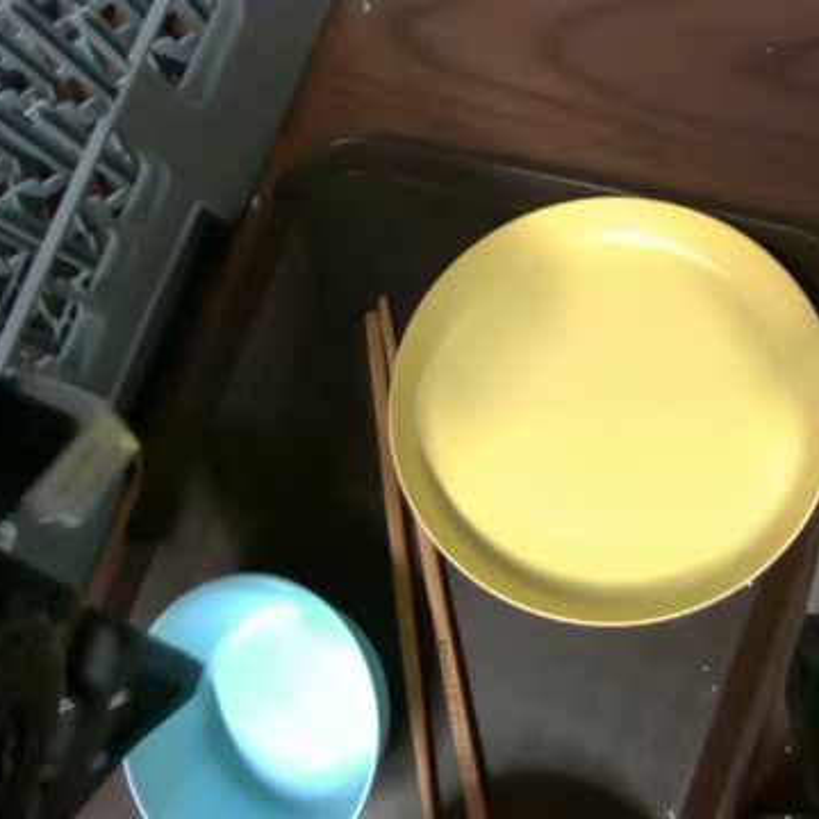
Q1. Give me the side offset to the yellow plate at (615, 396), measured from the fingertips. Round it.
A1. 9 centimetres right

Q2. gripper pushed 10 centimetres where it points... still short of the yellow plate at (615, 396)? Write 1 for yes and 0 for no.
A2. 1

